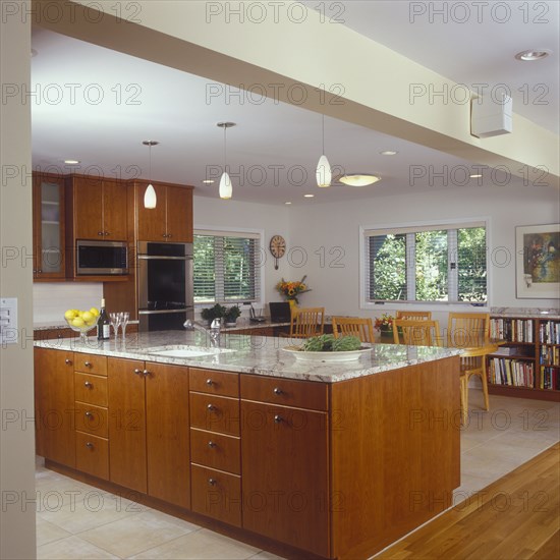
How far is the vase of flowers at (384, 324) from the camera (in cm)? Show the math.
Opposite edges: (384, 313), (384, 338)
Actual size ~ 24.3 cm
Apparent size = 338 - 313 = 25 px
Focal length ~ 620 px
Depth = focal length * actual size / apparent size = 620 * 24.3 / 25 = 602.6 cm
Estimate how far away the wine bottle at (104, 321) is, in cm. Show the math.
Opposite edges: (104, 298), (103, 340)
Actual size ~ 29.0 cm
Apparent size = sqrt((104 - 103)**2 + (340 - 298)**2) = 42 px
Depth = focal length * actual size / apparent size = 620 * 29.0 / 42 = 428.1 cm
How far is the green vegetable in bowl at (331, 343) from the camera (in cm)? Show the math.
Opposite edges: (303, 343), (361, 343)
Actual size ~ 29.1 cm
Apparent size = 361 - 303 = 58 px
Depth = focal length * actual size / apparent size = 620 * 29.1 / 58 = 311.1 cm
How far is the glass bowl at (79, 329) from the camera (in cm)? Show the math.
Opposite edges: (66, 322), (97, 322)
Actual size ~ 21.0 cm
Apparent size = 97 - 66 = 31 px
Depth = focal length * actual size / apparent size = 620 * 21.0 / 31 = 420.0 cm
